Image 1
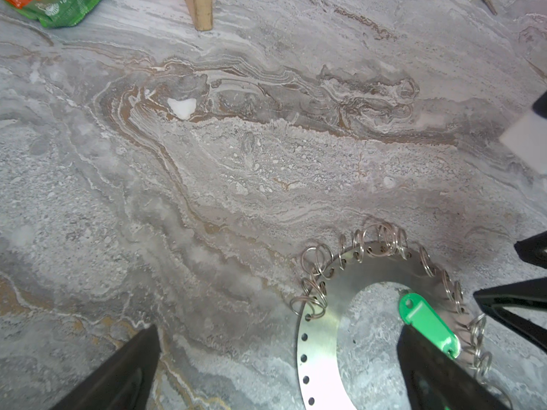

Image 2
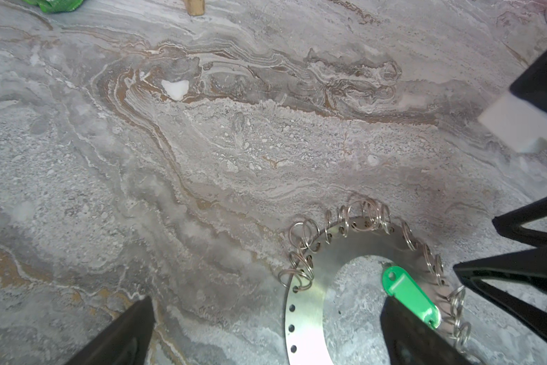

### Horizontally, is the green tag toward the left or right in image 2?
right

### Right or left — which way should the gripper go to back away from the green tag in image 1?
left

